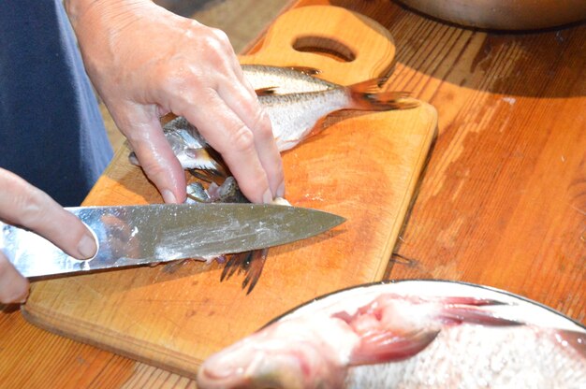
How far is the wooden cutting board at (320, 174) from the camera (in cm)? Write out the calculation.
Opposite edges: (36, 325), (388, 31)
Physical size ≈ 29.8 cm
Apparent size = √((388 − 36)² + (325 − 31)²) = 459 px
Focal length ≈ 890 px
Distance = focal length × physical size ÷ apparent size = 890 × 29.8 ÷ 459 = 57.8 cm
